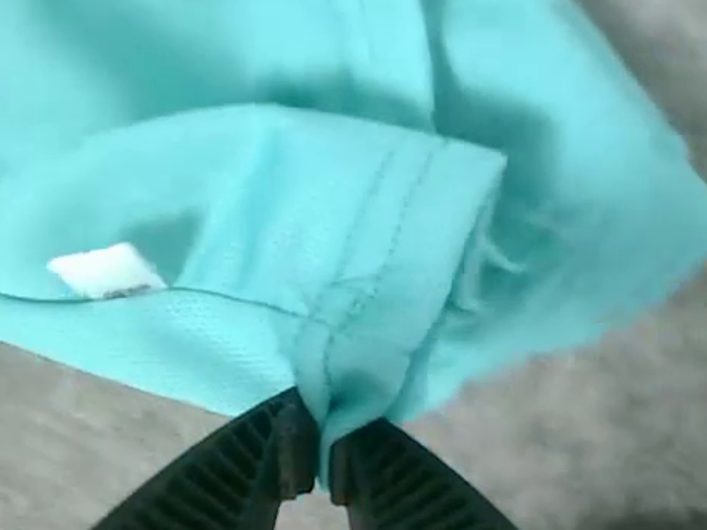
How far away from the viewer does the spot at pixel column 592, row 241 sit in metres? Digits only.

0.146

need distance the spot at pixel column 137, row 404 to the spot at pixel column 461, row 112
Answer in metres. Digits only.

0.130

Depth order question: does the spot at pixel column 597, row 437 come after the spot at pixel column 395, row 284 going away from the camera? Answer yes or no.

yes

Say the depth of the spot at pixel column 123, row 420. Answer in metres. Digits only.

0.211

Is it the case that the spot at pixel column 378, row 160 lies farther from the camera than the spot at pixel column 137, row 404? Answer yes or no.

no

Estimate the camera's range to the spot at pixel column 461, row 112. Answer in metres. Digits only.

0.147

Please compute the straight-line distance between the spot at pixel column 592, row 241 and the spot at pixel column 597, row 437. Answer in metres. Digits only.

0.084

